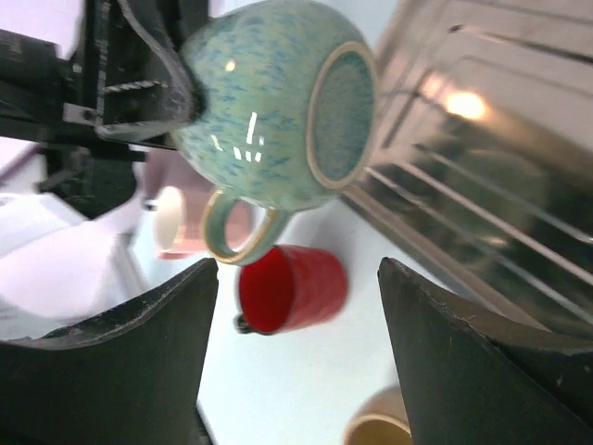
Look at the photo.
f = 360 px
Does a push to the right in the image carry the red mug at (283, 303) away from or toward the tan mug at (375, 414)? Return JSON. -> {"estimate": "toward"}
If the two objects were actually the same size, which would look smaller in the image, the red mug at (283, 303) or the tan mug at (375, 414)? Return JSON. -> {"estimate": "the red mug"}
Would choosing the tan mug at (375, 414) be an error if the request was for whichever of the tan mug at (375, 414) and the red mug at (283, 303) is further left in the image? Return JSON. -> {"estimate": "yes"}
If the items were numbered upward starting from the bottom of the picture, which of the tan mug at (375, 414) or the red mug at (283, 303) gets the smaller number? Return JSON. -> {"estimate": "the tan mug"}
